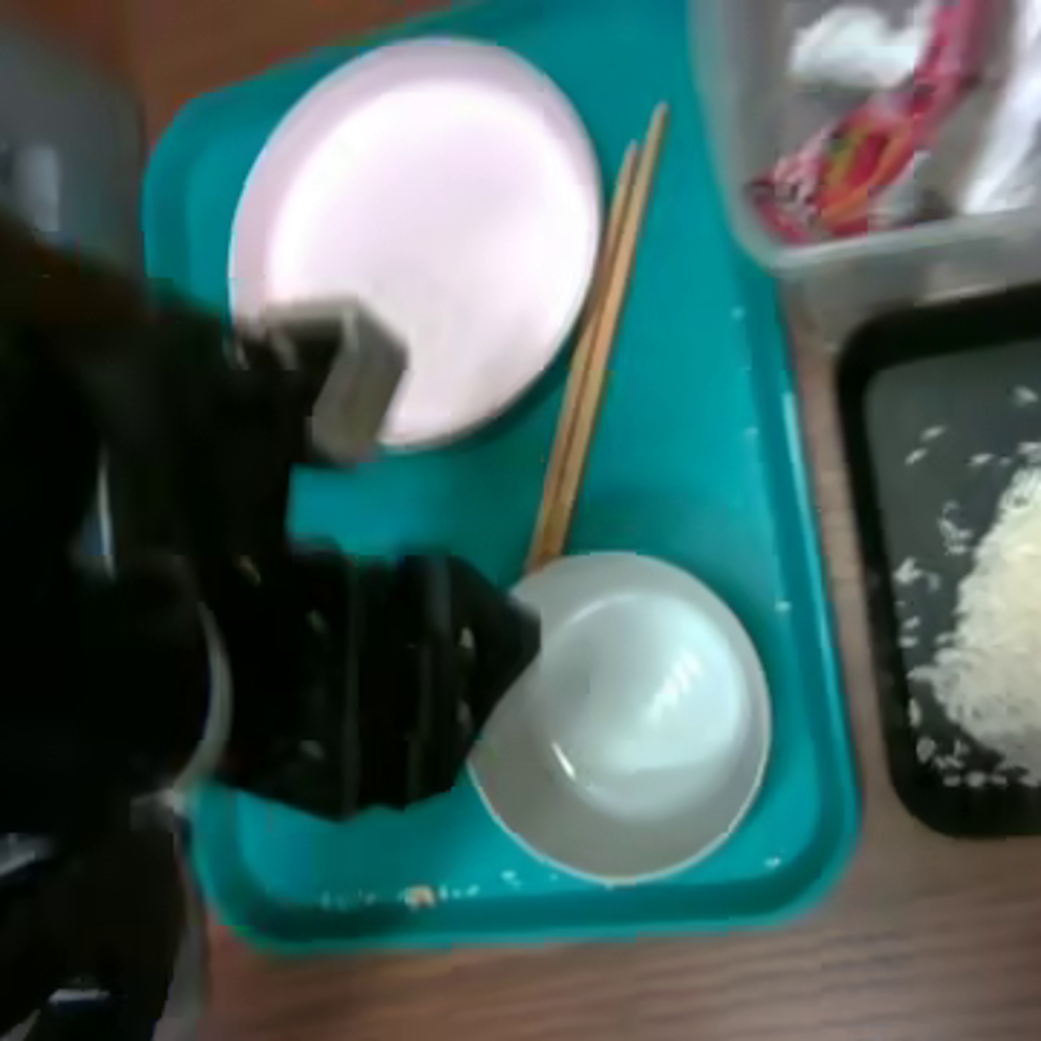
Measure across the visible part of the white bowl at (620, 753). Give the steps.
Physical size ≈ 12.2 cm
Edge pixels: (587, 877), (670, 564)
Size in pixels = √((670 − 587)² + (877 − 564)²) = 324 px
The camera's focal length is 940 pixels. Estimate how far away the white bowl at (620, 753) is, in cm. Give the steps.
Depth = focal length × physical size ÷ size in pixels = 940 × 12.2 ÷ 324 = 35.4 cm
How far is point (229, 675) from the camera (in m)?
0.222
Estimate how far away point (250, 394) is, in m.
0.217
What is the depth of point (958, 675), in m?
0.357
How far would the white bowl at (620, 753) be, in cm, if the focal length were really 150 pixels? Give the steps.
Depth = focal length × physical size ÷ size in pixels = 150 × 12.2 ÷ 324 = 5.6 cm
